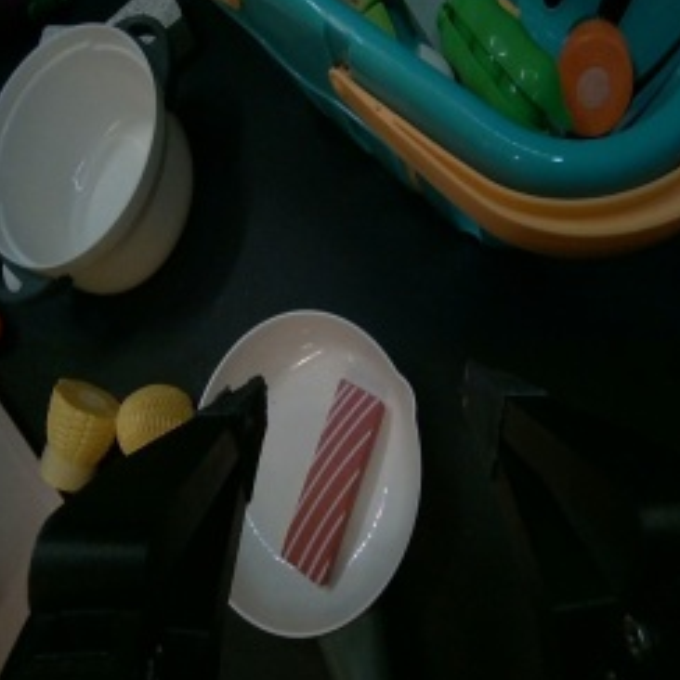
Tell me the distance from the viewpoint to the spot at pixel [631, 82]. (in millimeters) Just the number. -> 209
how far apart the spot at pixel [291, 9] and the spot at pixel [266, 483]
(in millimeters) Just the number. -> 174
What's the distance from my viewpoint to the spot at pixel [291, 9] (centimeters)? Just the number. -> 13.6
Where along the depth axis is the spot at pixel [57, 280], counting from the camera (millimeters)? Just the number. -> 245
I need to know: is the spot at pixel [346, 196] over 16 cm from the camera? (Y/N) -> Y.
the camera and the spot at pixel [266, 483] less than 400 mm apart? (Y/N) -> Y.
